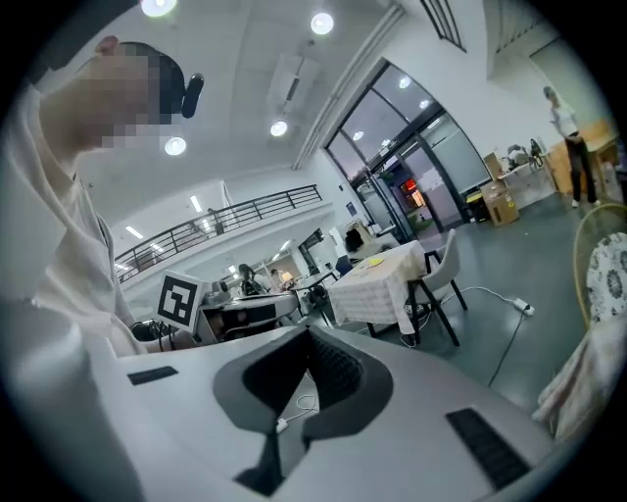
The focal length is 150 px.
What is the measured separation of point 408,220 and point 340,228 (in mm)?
2374

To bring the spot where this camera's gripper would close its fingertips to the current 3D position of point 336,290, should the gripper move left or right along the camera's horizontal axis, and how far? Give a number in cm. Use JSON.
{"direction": "right", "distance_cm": 25.3}

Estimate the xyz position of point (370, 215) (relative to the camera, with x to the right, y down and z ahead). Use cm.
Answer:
(207.4, -132.4, 474.0)

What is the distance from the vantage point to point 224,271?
5457 millimetres

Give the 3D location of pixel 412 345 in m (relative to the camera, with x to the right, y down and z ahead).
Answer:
(0.877, 0.779, 0.991)

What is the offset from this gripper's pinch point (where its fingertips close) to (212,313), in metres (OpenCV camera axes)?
(-0.111, 0.019, 0.047)

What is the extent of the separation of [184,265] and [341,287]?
384.6cm

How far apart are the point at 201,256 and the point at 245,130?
4.256m

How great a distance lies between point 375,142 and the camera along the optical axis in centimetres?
348.9

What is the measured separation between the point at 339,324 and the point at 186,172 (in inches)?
246.44

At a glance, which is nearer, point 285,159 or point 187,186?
point 187,186

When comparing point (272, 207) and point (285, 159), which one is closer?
point (272, 207)

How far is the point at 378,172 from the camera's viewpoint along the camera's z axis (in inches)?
155.69

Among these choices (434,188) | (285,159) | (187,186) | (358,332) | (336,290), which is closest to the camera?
(336,290)

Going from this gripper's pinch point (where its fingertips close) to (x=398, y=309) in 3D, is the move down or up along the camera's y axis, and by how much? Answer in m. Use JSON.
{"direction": "down", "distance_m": 0.298}

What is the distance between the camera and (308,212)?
4.742 m

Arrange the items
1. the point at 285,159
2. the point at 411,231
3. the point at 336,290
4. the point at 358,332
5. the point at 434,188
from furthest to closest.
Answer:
the point at 285,159 > the point at 411,231 > the point at 434,188 > the point at 358,332 > the point at 336,290

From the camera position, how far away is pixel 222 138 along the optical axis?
369.4 centimetres

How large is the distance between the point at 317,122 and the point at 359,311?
5287 mm

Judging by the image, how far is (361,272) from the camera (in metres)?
1.269

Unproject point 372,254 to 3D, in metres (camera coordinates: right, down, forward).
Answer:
(1.568, 0.008, 3.522)

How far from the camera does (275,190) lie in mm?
5123

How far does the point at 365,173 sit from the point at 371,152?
83.7 centimetres

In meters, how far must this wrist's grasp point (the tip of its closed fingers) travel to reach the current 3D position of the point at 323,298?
3.537

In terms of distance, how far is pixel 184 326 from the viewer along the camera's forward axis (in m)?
0.126

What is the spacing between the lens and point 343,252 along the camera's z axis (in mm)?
5453

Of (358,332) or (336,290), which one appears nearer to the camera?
(336,290)
